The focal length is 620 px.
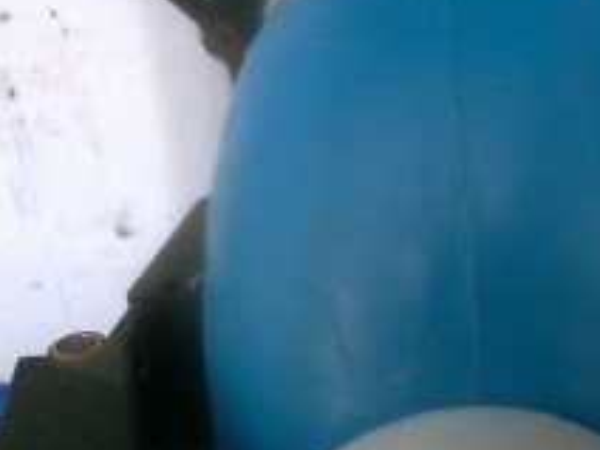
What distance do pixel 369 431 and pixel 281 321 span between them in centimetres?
1.5

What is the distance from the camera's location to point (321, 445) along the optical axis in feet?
0.21

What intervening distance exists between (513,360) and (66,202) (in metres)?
0.27

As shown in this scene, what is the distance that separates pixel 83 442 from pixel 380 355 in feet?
0.10

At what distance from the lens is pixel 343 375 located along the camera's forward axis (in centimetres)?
6.5

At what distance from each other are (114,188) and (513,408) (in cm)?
25.3

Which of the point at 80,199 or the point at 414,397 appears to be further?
the point at 80,199

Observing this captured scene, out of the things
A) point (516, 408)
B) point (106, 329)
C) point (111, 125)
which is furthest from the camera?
point (106, 329)

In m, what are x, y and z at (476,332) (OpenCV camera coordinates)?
(0.019, 0.011, 0.063)

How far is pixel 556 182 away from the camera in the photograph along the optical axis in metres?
0.06

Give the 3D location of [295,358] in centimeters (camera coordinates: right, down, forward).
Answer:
(0.0, 1.4, 6.7)

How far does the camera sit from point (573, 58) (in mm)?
67

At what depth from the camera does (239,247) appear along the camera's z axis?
72 mm

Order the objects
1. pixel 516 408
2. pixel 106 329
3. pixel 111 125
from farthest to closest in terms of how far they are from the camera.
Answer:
1. pixel 106 329
2. pixel 111 125
3. pixel 516 408

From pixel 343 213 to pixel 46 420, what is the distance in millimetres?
37

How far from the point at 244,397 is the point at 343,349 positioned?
14 millimetres

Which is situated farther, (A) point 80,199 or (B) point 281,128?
(A) point 80,199

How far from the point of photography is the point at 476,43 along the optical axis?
0.07 meters

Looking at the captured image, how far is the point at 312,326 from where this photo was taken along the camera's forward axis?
0.219ft

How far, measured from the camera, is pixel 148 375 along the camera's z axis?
0.08 metres

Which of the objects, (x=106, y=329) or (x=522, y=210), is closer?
(x=522, y=210)

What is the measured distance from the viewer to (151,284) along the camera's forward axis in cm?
8.4

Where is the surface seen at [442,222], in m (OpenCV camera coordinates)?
(0.015, 0.000, 0.064)
